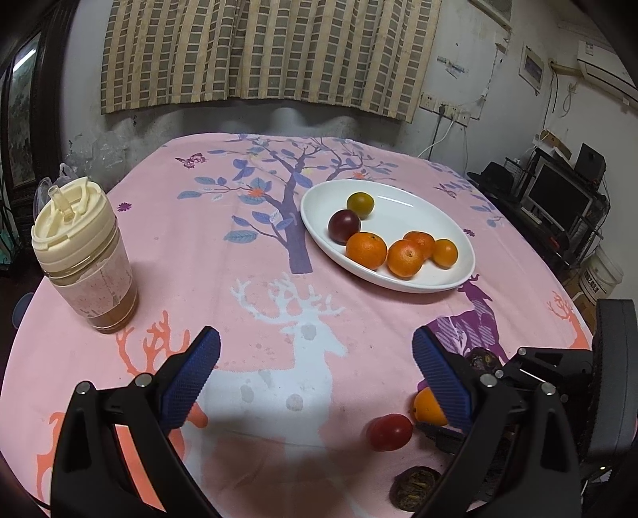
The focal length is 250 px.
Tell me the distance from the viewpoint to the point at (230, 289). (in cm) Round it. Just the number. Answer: 23
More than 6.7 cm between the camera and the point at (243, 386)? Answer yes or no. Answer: yes
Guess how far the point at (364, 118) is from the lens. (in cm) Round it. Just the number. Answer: 98
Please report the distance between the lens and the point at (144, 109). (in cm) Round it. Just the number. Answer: 75
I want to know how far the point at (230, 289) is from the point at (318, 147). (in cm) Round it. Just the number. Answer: 48
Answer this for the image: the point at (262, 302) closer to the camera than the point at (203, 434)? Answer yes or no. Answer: no
